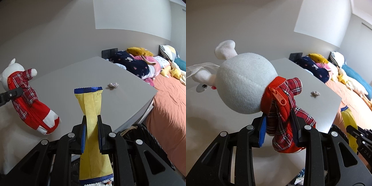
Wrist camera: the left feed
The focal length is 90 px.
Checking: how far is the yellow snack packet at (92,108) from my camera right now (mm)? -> 118 mm.
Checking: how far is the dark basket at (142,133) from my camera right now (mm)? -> 271 mm.
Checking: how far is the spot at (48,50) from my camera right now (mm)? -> 431 mm.
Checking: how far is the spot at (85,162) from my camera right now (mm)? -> 84 mm.
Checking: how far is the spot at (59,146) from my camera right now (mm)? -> 59 mm.
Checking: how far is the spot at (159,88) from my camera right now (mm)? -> 727 mm.
